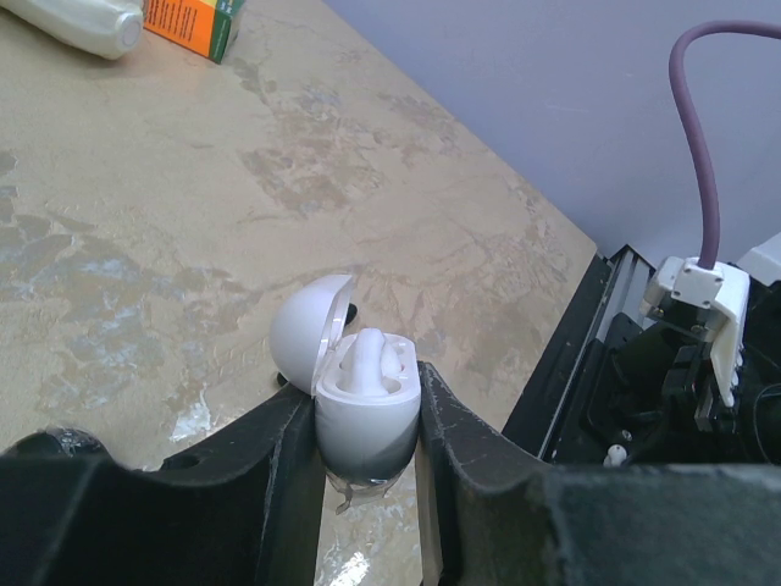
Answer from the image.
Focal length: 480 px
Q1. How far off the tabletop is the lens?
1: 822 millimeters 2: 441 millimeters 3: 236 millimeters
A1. 3

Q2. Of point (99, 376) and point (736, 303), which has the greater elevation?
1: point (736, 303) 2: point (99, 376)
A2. 1

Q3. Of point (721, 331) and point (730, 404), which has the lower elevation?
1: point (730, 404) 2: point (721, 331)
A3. 1

